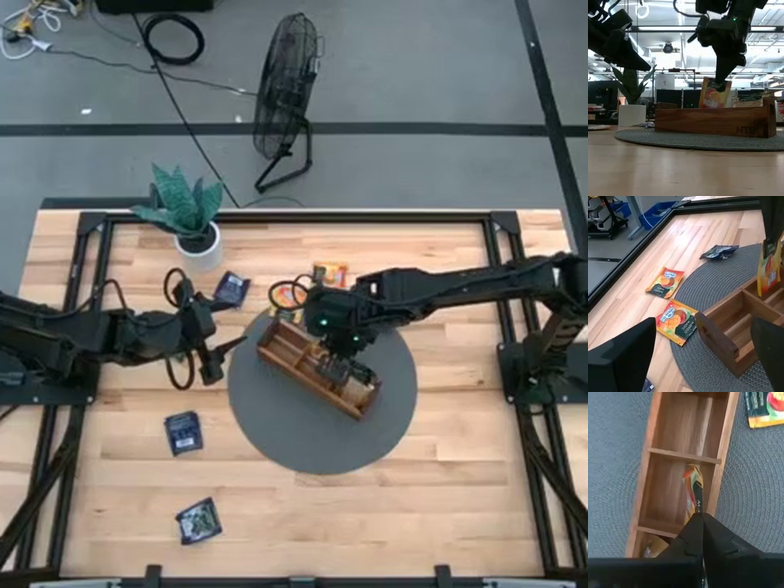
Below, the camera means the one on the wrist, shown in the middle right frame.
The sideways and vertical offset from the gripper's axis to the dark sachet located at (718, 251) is 5.6 centimetres right and 1.3 centimetres up.
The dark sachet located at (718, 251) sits 39.0 centimetres from the camera.
